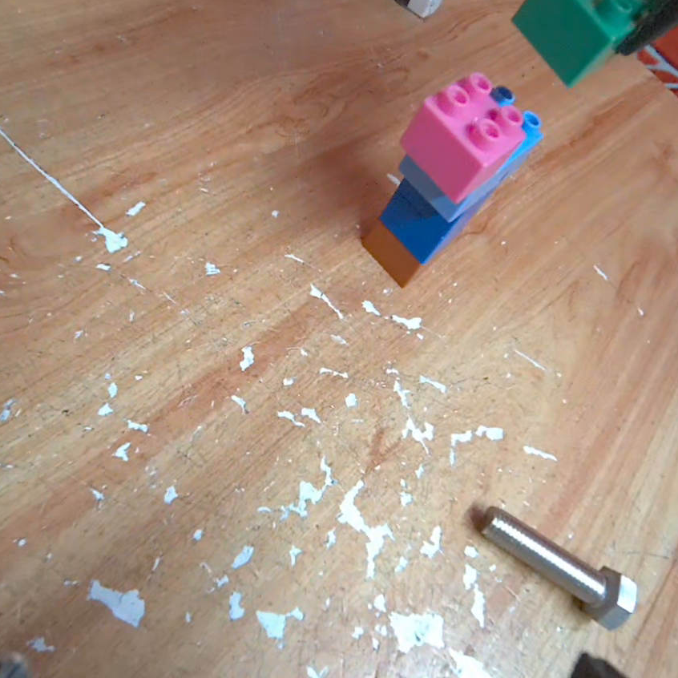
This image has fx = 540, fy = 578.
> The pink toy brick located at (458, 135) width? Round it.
Approximately 4 centimeters
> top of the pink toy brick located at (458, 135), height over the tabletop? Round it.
Approximately 9 centimeters
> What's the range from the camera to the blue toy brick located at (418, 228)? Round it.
Approximately 26 centimeters
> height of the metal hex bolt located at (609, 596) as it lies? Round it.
Approximately 2 centimeters
